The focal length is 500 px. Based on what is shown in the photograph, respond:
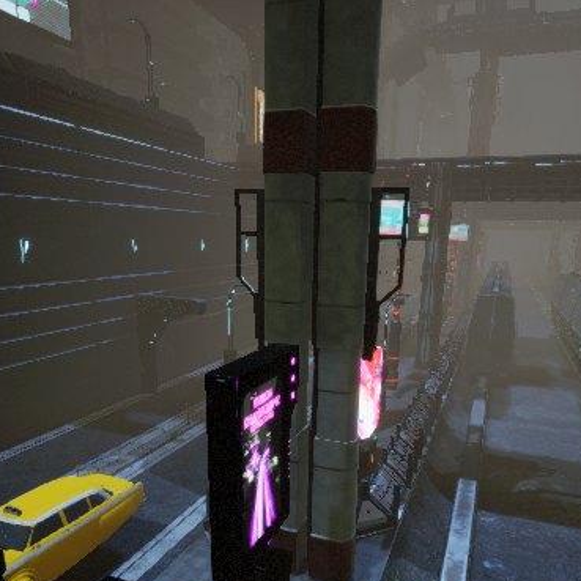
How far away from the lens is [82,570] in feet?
37.6

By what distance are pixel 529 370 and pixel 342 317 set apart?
99.2 ft

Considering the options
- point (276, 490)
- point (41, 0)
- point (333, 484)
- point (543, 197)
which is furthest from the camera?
point (41, 0)

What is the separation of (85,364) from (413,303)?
48247 millimetres

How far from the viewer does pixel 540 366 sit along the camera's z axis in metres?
36.6

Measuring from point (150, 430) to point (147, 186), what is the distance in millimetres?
12045

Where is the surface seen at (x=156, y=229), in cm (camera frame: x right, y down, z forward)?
(-673, -286, 2692)

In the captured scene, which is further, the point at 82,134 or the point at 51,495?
the point at 82,134

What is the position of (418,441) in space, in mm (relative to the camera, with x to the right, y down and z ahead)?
(4386, 5210, 16426)

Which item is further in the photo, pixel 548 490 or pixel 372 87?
pixel 548 490

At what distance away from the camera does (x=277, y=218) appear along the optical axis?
10.6m

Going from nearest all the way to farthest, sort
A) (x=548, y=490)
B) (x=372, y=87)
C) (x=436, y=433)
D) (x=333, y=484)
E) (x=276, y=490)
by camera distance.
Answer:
(x=276, y=490) → (x=372, y=87) → (x=333, y=484) → (x=548, y=490) → (x=436, y=433)

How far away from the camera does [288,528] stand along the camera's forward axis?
36.6ft

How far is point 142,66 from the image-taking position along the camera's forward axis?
4223 centimetres

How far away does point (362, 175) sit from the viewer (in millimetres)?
9933

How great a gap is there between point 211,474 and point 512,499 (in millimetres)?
14221

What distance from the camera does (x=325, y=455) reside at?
10.6 m

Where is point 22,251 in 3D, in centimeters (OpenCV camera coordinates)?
(-982, -125, 1963)

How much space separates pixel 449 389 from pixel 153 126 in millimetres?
20439

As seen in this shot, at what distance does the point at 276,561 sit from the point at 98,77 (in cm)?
3811

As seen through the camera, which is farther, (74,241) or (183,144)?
(183,144)

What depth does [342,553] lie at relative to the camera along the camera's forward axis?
10.6 meters

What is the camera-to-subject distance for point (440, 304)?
31.9m
